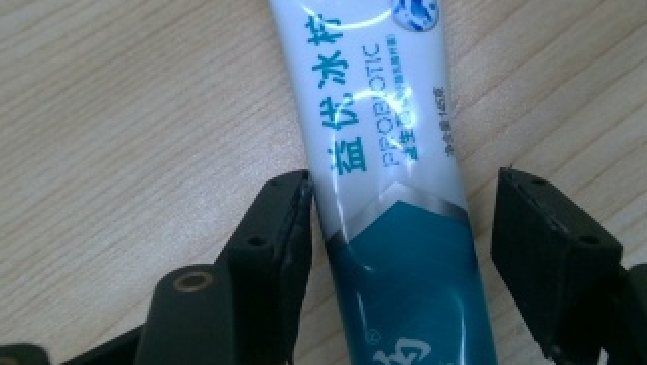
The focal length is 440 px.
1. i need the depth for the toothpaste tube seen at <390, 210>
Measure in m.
0.099 m or so.
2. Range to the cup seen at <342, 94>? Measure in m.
No cup in view, so I can't say.
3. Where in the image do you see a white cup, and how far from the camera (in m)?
I can't see the white cup here.
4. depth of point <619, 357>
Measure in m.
Around 0.062 m.
